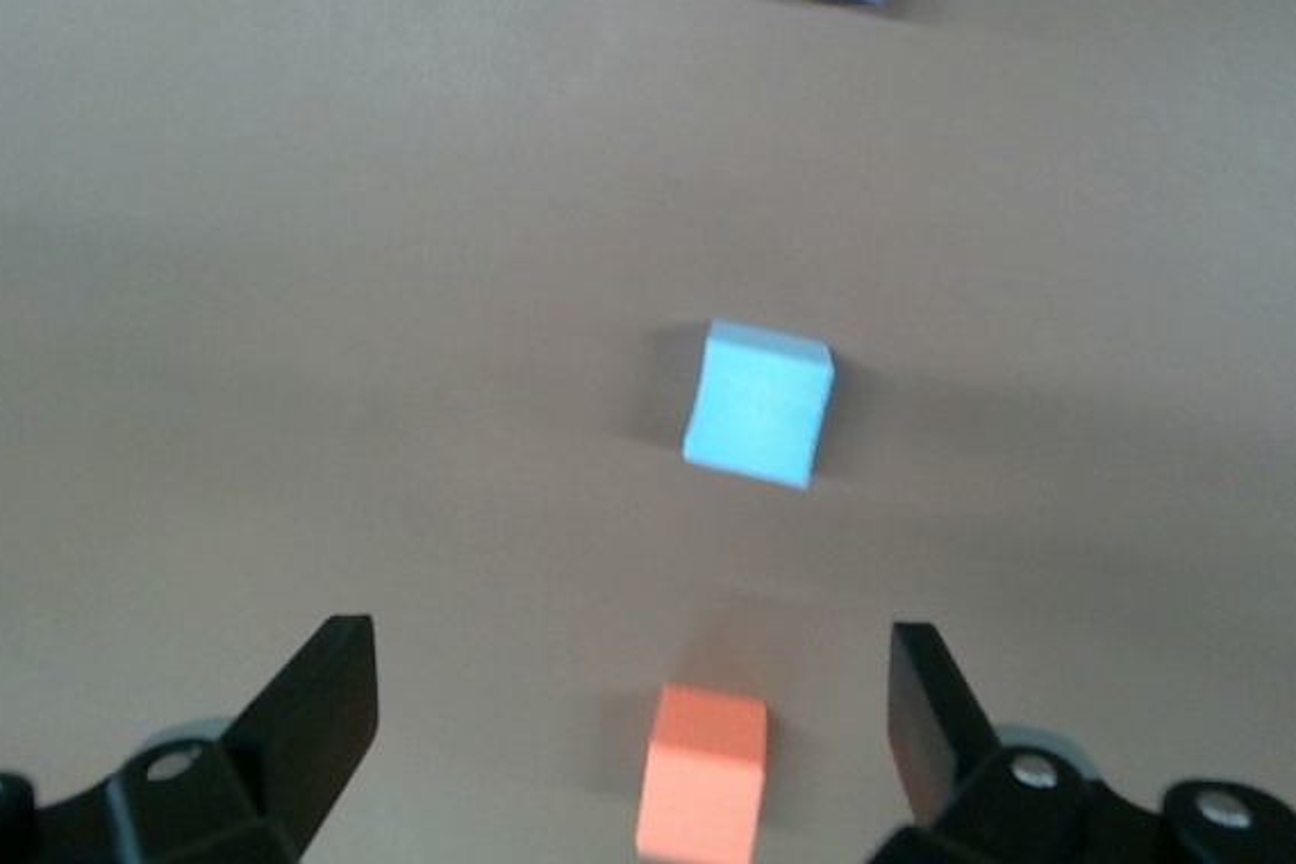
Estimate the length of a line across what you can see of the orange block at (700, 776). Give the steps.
Physical size ≈ 6.4 cm
Edges: (644, 768), (765, 786)
Apparent size = √((765 − 644)² + (786 − 768)²) = 122 px
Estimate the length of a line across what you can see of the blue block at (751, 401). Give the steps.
Physical size ≈ 6.3 cm
Edges: (696, 389), (824, 418)
Apparent size = √((824 − 696)² + (418 − 389)²) = 131 px
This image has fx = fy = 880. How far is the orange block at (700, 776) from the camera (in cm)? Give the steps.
Depth = focal length × physical size / apparent size = 880 × 6.4 / 122 = 46.2 cm
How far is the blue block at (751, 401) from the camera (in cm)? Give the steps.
Depth = focal length × physical size / apparent size = 880 × 6.3 / 131 = 42.3 cm
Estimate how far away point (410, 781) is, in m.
0.539
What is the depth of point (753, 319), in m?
0.471
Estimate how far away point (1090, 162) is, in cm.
44.1
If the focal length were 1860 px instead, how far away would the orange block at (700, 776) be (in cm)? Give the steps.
Depth = focal length × physical size / apparent size = 1860 × 6.4 / 122 = 97.6 cm
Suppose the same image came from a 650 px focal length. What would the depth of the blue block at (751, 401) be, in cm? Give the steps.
Depth = focal length × physical size / apparent size = 650 × 6.3 / 131 = 31.3 cm
